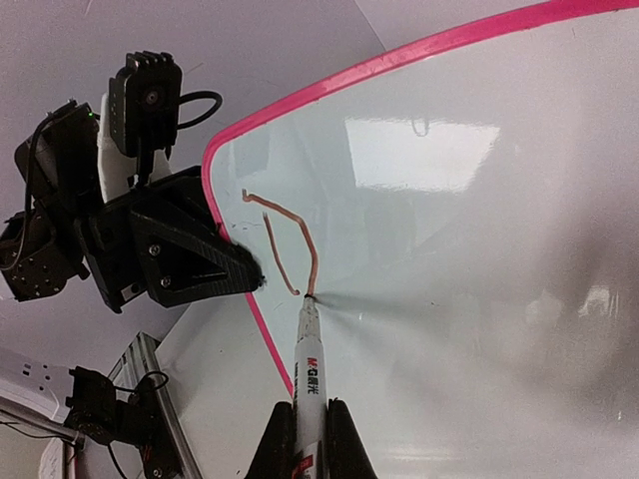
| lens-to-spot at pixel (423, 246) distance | 10cm. |
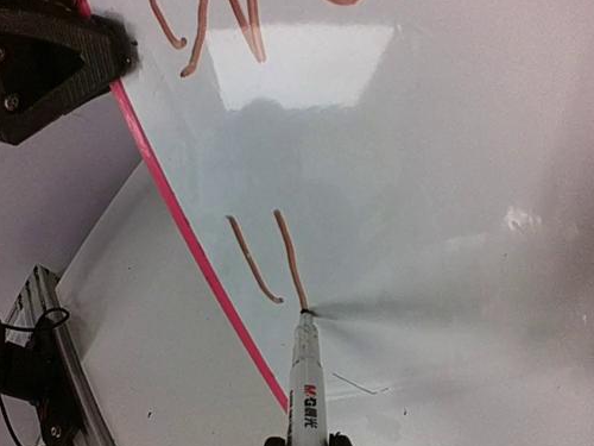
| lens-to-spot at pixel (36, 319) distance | 49cm. |
